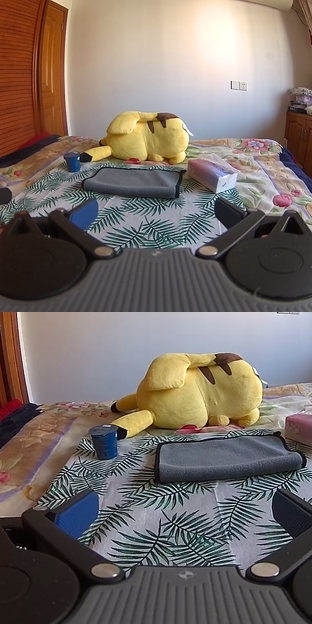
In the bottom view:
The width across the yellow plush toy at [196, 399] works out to 0.219 meters.
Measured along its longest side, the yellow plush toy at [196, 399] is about 0.379 meters.
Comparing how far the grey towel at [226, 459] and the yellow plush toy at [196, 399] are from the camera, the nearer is the grey towel.
